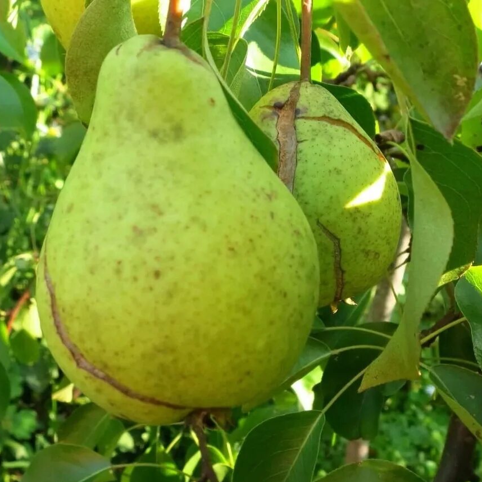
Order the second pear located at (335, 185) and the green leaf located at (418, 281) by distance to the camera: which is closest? The green leaf
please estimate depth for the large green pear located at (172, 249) 29.0cm
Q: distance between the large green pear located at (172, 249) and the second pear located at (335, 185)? 7.7cm
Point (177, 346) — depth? 29.2cm
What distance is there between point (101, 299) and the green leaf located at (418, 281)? 8.7cm
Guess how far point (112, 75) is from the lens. 32.7cm
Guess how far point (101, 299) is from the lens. 29.3cm
